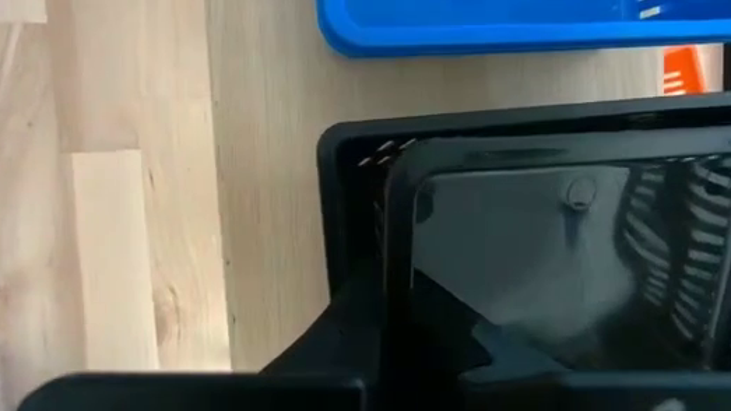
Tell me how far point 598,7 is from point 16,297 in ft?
1.149

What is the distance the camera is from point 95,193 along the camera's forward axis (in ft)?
0.909

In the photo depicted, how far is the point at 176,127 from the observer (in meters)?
0.288

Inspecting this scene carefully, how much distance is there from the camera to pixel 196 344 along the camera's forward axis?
0.301m

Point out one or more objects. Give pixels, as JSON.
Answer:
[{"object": "black basket", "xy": [350, 154]}]

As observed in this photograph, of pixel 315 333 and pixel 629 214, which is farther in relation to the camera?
pixel 629 214

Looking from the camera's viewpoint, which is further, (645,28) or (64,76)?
(64,76)

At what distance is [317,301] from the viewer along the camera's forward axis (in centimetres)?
17.1

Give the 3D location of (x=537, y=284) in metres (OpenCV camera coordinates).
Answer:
(0.051, 0.023, 0.137)

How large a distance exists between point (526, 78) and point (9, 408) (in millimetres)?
348

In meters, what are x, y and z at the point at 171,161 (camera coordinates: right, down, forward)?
(-0.126, -0.029, 0.288)

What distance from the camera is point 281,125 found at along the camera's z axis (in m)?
0.163

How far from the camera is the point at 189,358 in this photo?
0.985ft

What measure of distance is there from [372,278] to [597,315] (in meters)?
0.087

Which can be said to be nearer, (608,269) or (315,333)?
(315,333)

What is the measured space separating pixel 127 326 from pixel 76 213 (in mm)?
79

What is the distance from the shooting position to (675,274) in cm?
14.5

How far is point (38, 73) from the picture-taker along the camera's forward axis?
0.863 ft
